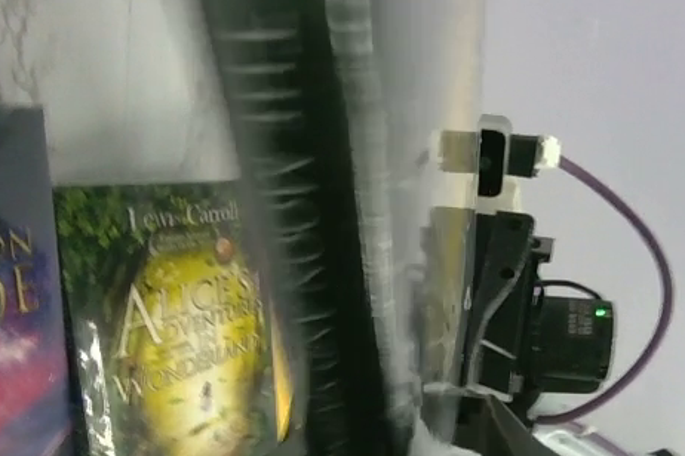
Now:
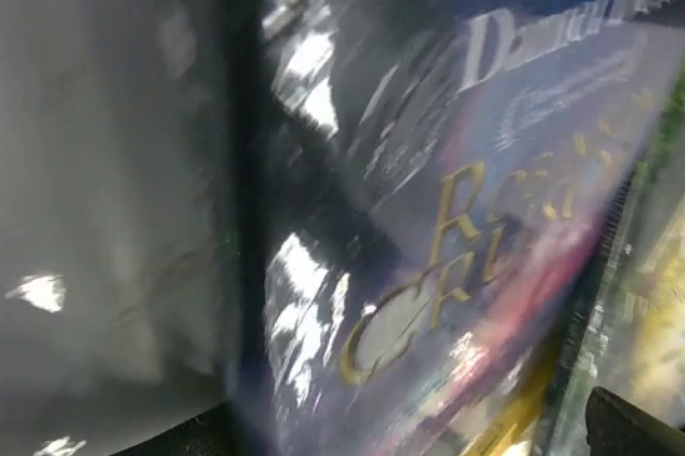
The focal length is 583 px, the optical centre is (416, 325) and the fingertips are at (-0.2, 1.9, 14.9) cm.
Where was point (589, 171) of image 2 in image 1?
out of view
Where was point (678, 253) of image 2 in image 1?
[148, 339]
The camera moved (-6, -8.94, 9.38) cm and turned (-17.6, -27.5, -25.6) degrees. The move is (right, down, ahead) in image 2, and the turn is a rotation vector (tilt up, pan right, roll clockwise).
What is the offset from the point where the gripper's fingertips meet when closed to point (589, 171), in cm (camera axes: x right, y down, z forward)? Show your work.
Match in image 1: out of view, so can't triangulate
Depth by eye ≈ 14.5 cm
Right of the camera = (x − centre x) × depth / focal length = (589 − 416) × 14.5 / 583 = 4.3 cm
Down from the camera = (y − centre y) × depth / focal length = (171 − 325) × 14.5 / 583 = -3.8 cm
From the fingertips = (right, down, depth) − fingertips = (4.3, -3.8, 14.5) − (-0.2, 1.9, 14.9) = (4.5, -5.7, -0.4) cm
Between the fingers? no
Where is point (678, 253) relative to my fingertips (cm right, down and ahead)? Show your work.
Match in image 1: (148, 339)
Lens distortion: small
Corrected for the turn = (148, 339) rotated by (17.6, 27.5, 25.6) degrees = (491, 110)
Parallax in x = 491 − 678 = -187 px
Pixels from centre = 491 − 416 = 75 px
Depth = (focal length × move right − pixels from centre × move ahead) / parallax = (583 × (-6) − 75 × 9.38) / (-187) = (-3498 − 703.5) / (-187) = -4201.5 / (-187) = 22.5 cm
Right of the camera = (x − centre x) × depth / focal length = (678 − 416) × 22.5 / 583 = 10.1 cm
Down from the camera = (y − centre y) × depth / focal length = (253 − 325) × 22.5 / 583 = -2.8 cm
From the fingertips = (right, down, depth) − fingertips = (10.1, -2.8, 22.5) − (-0.2, 1.9, 14.9) = (10.3, -4.7, 7.6) cm
Between the fingers? no
